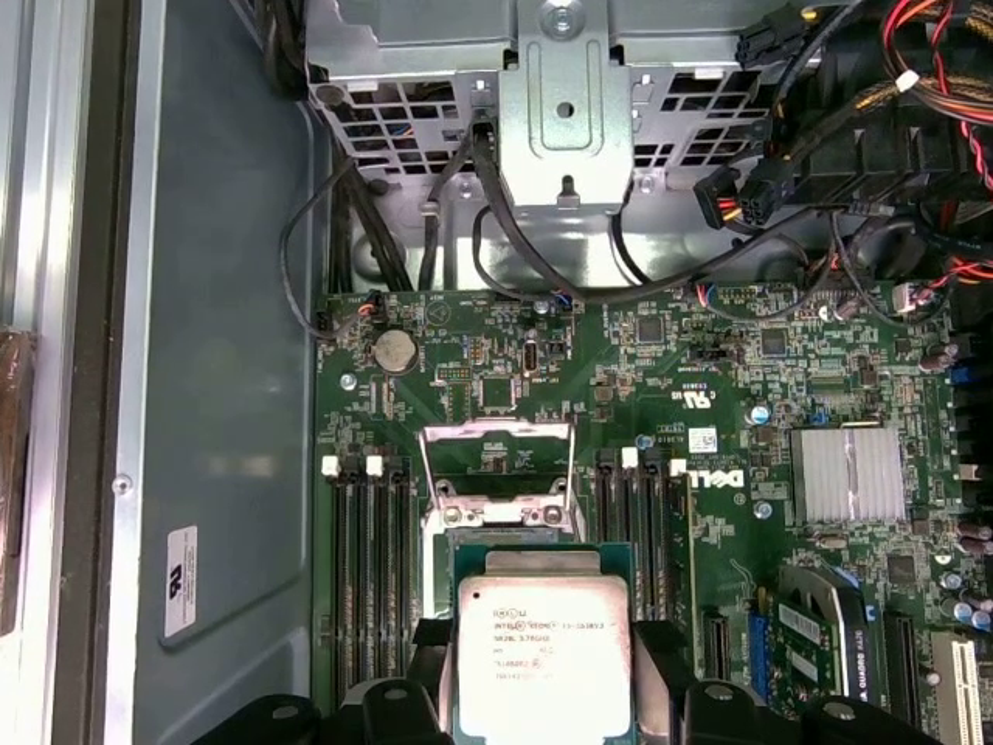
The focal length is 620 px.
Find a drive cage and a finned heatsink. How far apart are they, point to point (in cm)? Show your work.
Drive cage: at (565, 92), depth ≈ 22.3 cm
Finned heatsink: at (849, 474), depth ≈ 27.4 cm
Offset across the image ≈ 19.9 cm
Depth offset = 27.4 − 22.3 = 5.1 cm
Distance = √(offset across the image² + depth offset²) = √(19.9² + 5.1²) = 20.5 cm
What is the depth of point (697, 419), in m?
0.290
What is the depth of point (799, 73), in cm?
22.6
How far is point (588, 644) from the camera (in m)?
0.145
